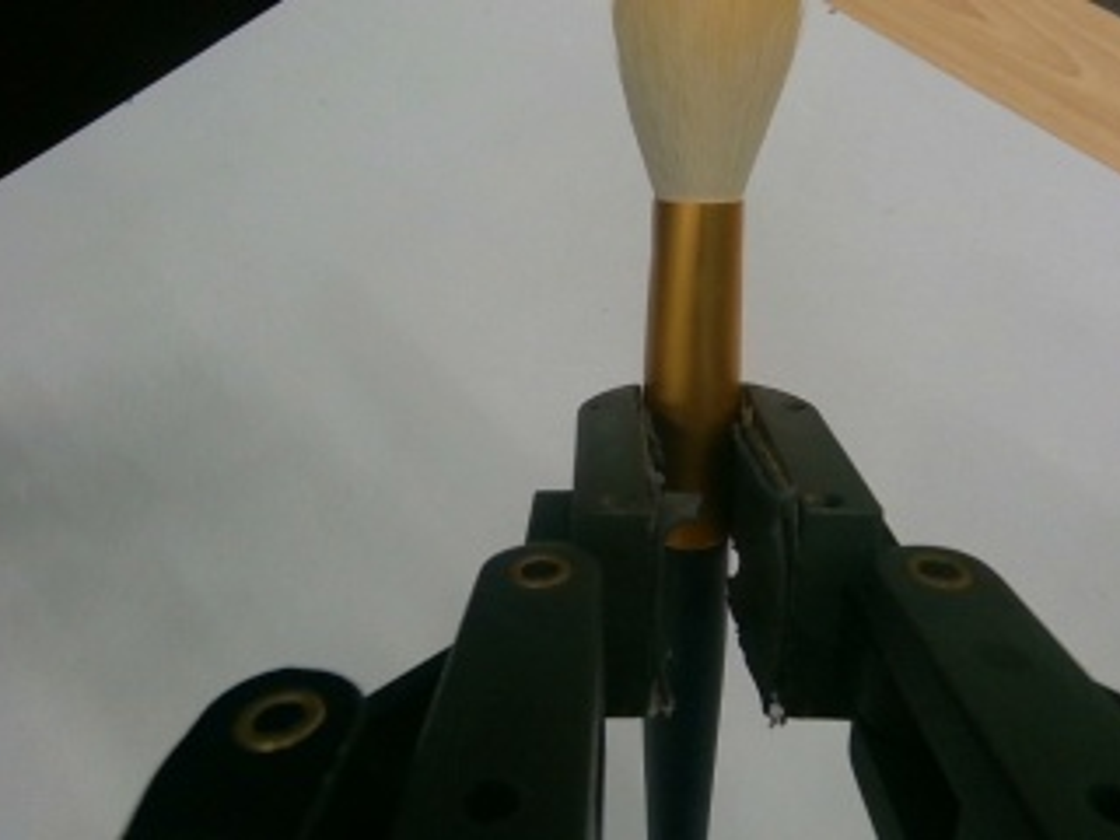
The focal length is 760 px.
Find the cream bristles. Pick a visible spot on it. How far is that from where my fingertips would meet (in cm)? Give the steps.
Where the fingertips would meet: at (681, 463), depth ≈ 11.2 cm
Cream bristles: at (708, 89), depth ≈ 8.2 cm
Ahead = object depth - fingertip depth = 8.2 - 11.2 = -3.0 cm
Right of the fingertips ≈ 0.1 cm
Down from the fingertips ≈ -4.2 cm
Total distance = √(ahead² + right² + down²) = √((-3.0)² + 0.1² + (-4.2)²) = 5.2 cm
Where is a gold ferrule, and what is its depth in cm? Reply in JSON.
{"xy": [694, 344], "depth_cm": 9.0}
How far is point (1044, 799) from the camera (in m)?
0.046
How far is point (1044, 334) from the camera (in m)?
0.257
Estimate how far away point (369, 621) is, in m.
0.239
